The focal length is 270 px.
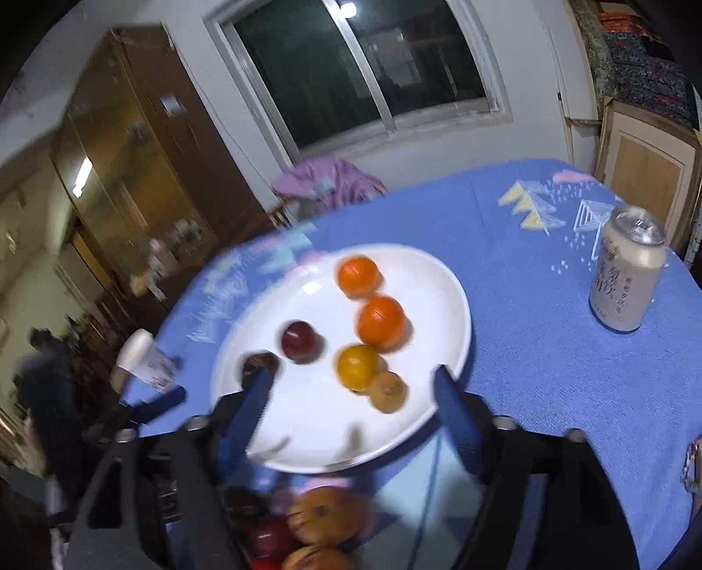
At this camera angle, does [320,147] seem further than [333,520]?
Yes

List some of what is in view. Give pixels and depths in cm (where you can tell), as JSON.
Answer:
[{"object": "tan fruit", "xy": [387, 391], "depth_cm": 17.9}, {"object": "drink can", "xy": [628, 272]}]

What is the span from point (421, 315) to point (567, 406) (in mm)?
155

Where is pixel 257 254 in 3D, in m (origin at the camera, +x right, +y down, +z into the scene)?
(-0.199, -0.093, 0.536)

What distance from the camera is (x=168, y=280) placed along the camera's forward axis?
112.6 cm

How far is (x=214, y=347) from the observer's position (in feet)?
1.191

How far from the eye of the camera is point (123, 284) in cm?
149.6

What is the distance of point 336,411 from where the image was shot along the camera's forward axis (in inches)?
8.25

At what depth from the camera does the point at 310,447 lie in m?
0.189

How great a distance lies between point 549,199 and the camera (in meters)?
0.292

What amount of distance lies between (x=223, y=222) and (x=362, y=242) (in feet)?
3.389

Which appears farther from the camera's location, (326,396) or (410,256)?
(410,256)

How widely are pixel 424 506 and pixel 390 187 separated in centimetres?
132.7

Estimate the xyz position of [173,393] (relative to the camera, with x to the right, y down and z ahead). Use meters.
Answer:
(-0.171, 0.090, 0.206)

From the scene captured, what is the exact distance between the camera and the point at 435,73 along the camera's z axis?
902 mm

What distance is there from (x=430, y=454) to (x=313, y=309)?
0.211 m

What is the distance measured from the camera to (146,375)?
298 mm

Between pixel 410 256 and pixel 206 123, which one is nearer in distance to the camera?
pixel 410 256
